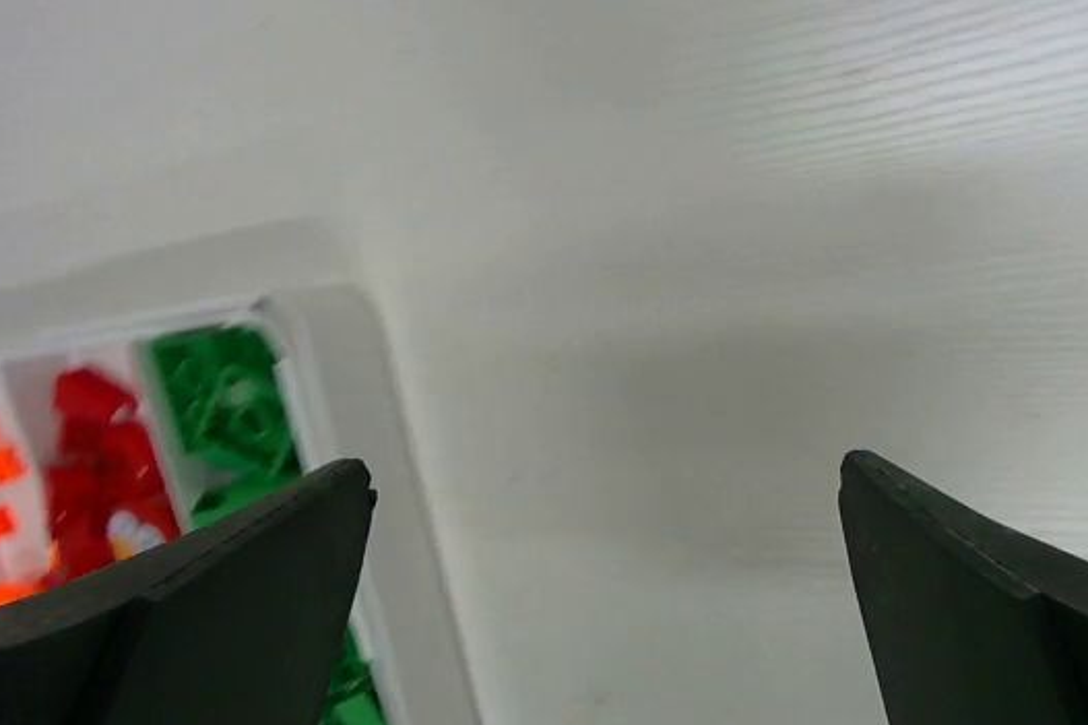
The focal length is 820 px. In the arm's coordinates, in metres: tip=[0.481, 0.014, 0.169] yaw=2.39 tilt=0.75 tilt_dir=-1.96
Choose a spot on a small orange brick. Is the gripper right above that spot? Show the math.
Small orange brick: at (5, 465)
Where the gripper would land: (746, 353)
Offset right in the picture ≈ -0.363 m
Offset up in the picture ≈ -0.071 m
Picture right, in the arm's axes = (cos(yaw), sin(yaw)) = (cos(2.39), sin(2.39)) = (-0.731, 0.683)
Picture up, in the arm's axes = (-sin(yaw), cos(yaw)) = (-0.683, -0.731)
Move = offset right × picture right + offset up × picture up = -0.363 × (-0.731, 0.683) + (-0.071) × (-0.683, -0.731) = (0.314, -0.196) m
Target = tip + move = (0.481, 0.014) + (0.314, -0.196) = (0.795, -0.182) m
Distance to move = √(0.314² + (-0.196)²) = 0.370 m
Lined up (within 0.02 m)? 0.370 ≥ 0.02, so no
